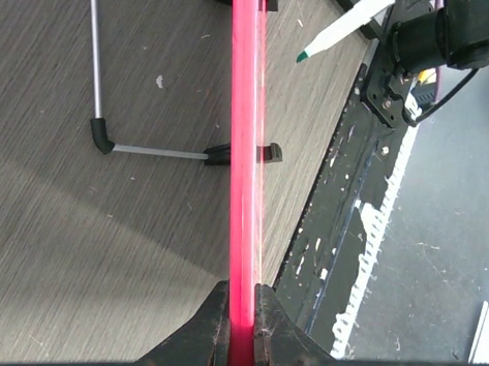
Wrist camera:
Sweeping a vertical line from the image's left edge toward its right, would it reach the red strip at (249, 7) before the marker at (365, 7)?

yes

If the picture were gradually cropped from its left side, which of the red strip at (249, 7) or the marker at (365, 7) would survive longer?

the marker

